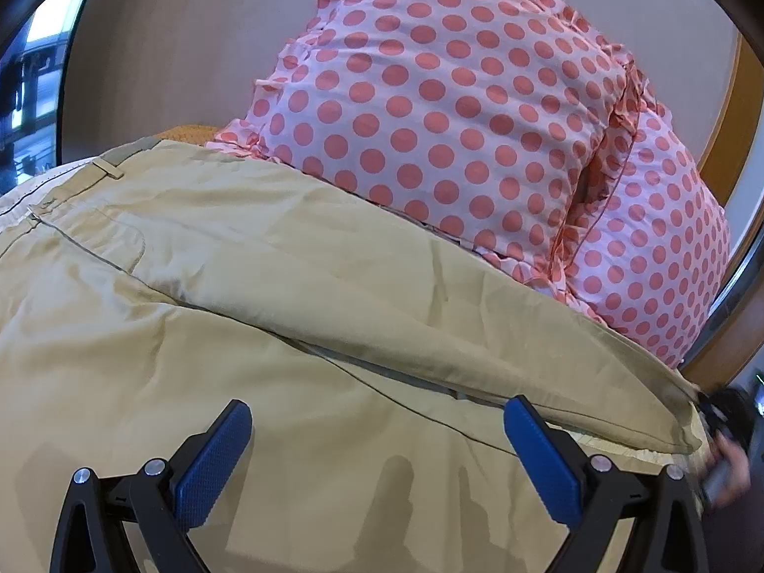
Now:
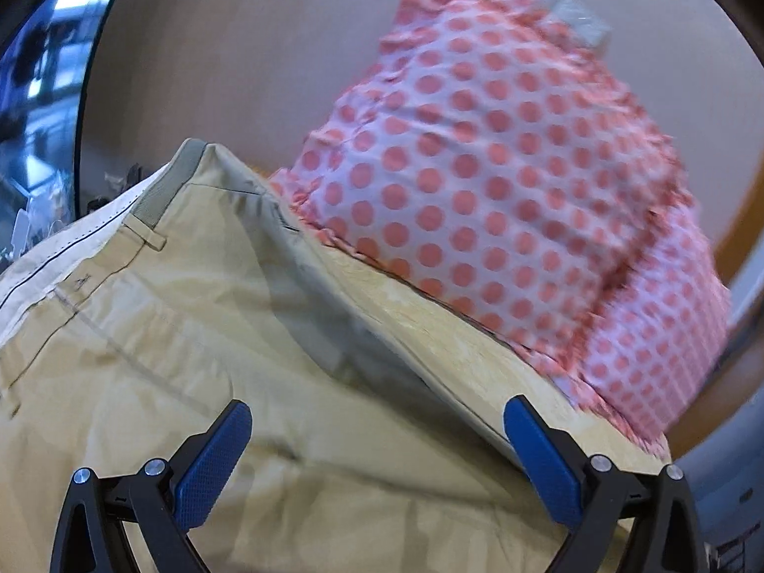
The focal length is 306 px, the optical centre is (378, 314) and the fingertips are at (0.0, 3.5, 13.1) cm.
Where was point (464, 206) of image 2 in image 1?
[399, 112]
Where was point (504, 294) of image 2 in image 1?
[460, 193]
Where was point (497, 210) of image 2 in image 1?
[434, 110]
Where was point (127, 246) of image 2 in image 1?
[91, 175]
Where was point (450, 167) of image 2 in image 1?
[380, 79]
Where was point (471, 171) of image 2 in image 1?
[401, 79]
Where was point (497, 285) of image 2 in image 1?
[449, 183]
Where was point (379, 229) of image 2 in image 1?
[320, 145]
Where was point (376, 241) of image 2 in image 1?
[318, 158]
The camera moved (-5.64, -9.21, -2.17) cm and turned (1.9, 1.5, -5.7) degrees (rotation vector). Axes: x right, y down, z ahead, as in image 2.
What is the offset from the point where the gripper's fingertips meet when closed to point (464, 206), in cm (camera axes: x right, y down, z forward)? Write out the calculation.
Match in image 1: (399, 112)
Lens distortion: too large to triangulate
Estimated depth: about 30.7 cm
Right of the camera: about 9.2 cm
Down from the camera: about -11.7 cm
Offset = (right, down, depth) - fingertips = (9.2, -11.7, 30.7) - (0.0, 3.5, 13.1) = (9.2, -15.2, 17.6) cm
Between the fingers? no
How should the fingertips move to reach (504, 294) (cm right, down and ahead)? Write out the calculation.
Match in image 1: (460, 193)
Lens distortion: too large to triangulate
Estimated depth: about 34.3 cm
Right of the camera: about 15.1 cm
Down from the camera: about -2.4 cm
Offset = (right, down, depth) - fingertips = (15.1, -2.4, 34.3) - (0.0, 3.5, 13.1) = (15.1, -5.9, 21.2) cm
Between the fingers? no
